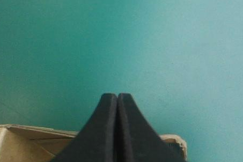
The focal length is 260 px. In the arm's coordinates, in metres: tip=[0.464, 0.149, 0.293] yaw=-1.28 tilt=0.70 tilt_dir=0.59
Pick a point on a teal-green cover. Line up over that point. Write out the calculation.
Teal-green cover: pixel (104, 7)
Going straight down, the gripper lands at: (155, 121)
Gap right in the picture ≈ -0.068 m
Gap up in the picture ≈ 0.154 m
Picture right, in the arm's axes = (cos(yaw), sin(yaw)) = (cos(-1.28), sin(-1.28)) = (0.287, -0.958)
Picture up, in the arm's axes = (-sin(yaw), cos(yaw)) = (0.958, 0.287)
Move = gap right × picture right + gap up × picture up = -0.068 × (0.287, -0.958) + 0.154 × (0.958, 0.287) = (0.128, 0.109) m
New position = tip + move = (0.464, 0.149) + (0.128, 0.109) = (0.592, 0.258) m
Length of the move = √(0.128² + 0.109²) = 0.168 m
Lined up before moving (within 0.02 m)? 0.168 ≥ 0.02, so no
